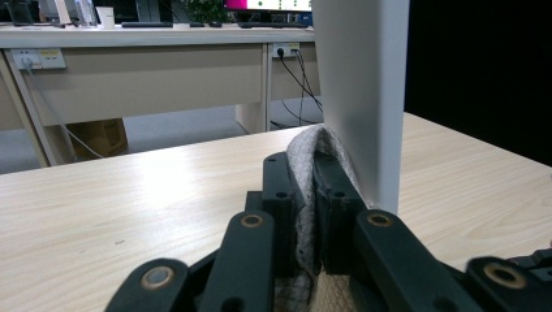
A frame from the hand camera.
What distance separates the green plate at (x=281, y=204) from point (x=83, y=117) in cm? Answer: Can't see any green plate
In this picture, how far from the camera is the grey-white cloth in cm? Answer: Approx. 8.7 centimetres
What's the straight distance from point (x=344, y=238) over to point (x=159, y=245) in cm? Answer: Approx. 25.5 centimetres
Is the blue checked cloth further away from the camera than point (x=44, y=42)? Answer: Blue checked cloth not visible
